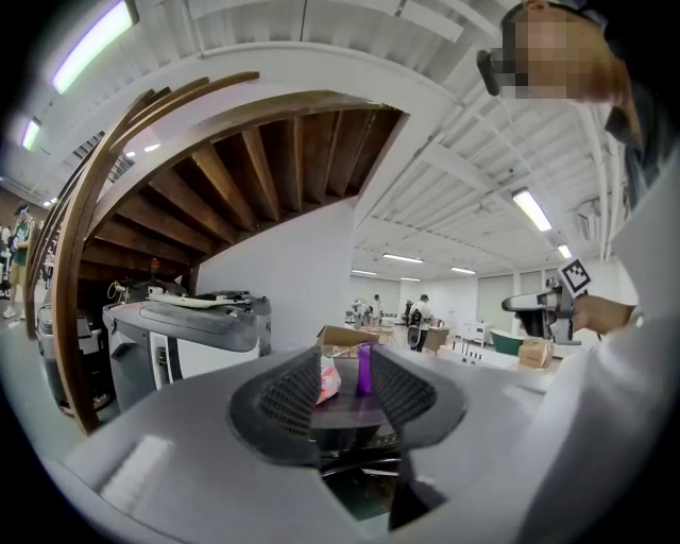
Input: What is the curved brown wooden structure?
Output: A staircase
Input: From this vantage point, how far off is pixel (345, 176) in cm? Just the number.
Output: 148
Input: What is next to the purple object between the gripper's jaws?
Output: A pink and white item is next to the purple object.
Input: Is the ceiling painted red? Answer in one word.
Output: No
